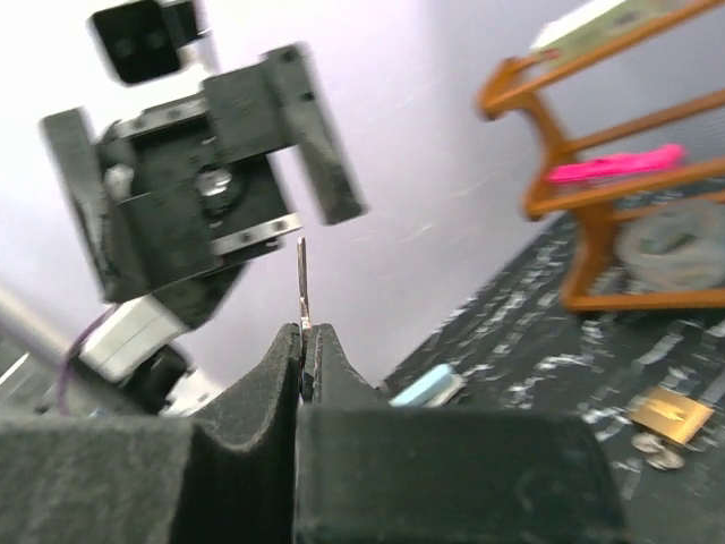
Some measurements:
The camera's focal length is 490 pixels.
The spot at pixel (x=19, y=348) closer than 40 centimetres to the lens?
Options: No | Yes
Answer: No
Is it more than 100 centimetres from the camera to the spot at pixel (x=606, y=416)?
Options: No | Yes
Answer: No
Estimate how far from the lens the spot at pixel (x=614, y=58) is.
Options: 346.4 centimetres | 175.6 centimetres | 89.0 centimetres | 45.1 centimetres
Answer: 89.0 centimetres
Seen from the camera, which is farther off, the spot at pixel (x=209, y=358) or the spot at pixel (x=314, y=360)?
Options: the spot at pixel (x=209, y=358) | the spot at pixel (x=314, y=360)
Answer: the spot at pixel (x=209, y=358)
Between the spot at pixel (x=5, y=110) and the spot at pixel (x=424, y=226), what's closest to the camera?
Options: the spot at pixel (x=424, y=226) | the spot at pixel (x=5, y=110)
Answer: the spot at pixel (x=5, y=110)
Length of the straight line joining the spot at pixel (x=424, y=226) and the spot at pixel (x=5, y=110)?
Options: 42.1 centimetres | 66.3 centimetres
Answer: 66.3 centimetres
